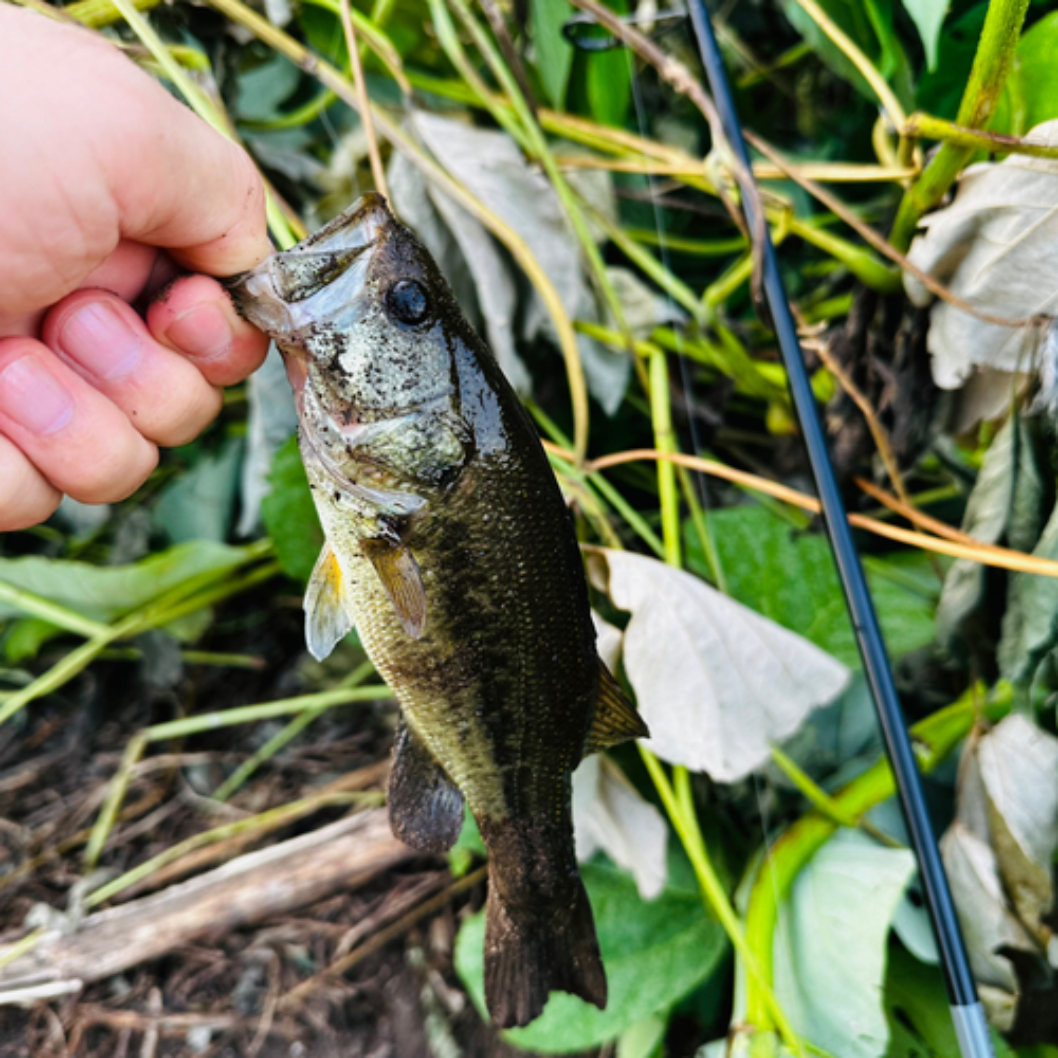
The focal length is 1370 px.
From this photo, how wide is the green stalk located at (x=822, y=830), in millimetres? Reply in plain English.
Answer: The green stalk located at (x=822, y=830) is approximately 8 mm in width.
